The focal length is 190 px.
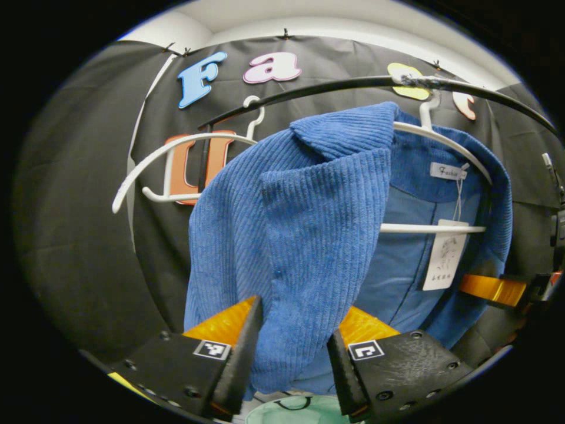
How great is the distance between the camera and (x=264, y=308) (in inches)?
4.42

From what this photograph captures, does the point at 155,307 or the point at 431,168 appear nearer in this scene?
the point at 431,168

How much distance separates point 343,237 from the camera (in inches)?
3.33

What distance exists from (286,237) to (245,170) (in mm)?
52

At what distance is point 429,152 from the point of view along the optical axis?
118mm

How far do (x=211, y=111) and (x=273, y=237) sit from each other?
0.670m

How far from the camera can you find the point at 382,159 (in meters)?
0.080

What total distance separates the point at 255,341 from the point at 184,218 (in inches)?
24.61

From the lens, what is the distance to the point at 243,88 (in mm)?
530

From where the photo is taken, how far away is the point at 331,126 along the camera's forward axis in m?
0.096

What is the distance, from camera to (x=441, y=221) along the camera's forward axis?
4.96 inches

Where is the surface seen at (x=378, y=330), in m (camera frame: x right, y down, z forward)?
(0.050, 0.071, 0.071)

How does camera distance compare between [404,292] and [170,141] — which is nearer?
[404,292]

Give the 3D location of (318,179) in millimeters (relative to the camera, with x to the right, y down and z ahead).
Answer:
(17, -18, 88)

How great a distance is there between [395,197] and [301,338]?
0.134m

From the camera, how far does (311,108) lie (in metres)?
0.511

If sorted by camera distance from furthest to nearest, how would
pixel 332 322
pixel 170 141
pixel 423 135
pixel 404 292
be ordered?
1. pixel 170 141
2. pixel 404 292
3. pixel 423 135
4. pixel 332 322

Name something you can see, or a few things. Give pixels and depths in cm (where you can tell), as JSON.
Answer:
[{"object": "white plastic hanger", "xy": [436, 138]}, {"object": "black rail", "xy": [331, 87], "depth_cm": 16.0}]
